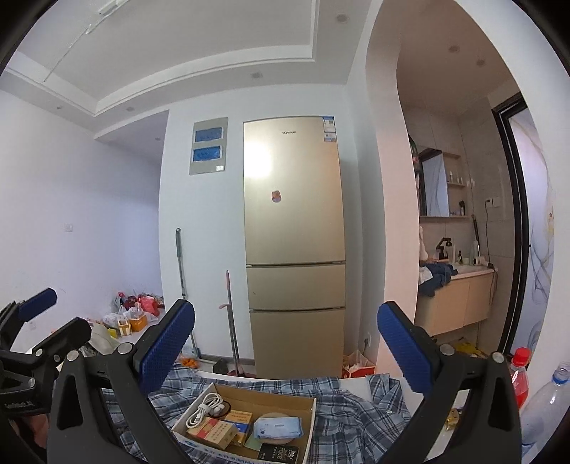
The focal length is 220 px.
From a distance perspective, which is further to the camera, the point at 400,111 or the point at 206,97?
the point at 206,97

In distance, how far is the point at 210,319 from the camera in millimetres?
1707

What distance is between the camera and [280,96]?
1.656 metres

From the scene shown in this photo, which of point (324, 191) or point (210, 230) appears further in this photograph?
point (210, 230)

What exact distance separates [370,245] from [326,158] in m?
0.686

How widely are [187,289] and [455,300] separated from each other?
2087 mm

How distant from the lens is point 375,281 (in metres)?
1.336

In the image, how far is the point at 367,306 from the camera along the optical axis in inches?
57.84

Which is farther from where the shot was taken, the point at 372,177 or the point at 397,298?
the point at 372,177

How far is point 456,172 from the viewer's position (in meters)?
1.509

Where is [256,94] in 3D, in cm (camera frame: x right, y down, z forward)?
(-24.9, -129.8, 166.5)

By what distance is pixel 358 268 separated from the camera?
1639 millimetres

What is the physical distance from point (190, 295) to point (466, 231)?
2555 millimetres

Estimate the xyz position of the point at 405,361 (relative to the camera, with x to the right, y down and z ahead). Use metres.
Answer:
(0.053, 0.054, 0.074)

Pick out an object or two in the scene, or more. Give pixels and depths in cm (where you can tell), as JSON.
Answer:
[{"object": "clear bottle", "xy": [549, 403]}, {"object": "blue plaid shirt", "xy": [356, 422]}, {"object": "open cardboard box", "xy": [271, 399], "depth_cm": 38.8}, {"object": "red bottle", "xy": [520, 377]}, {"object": "soft tissue pack", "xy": [280, 428]}]

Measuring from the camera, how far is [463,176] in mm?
1502

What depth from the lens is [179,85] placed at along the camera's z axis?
4.817 ft

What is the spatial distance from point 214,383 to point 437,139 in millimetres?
2318
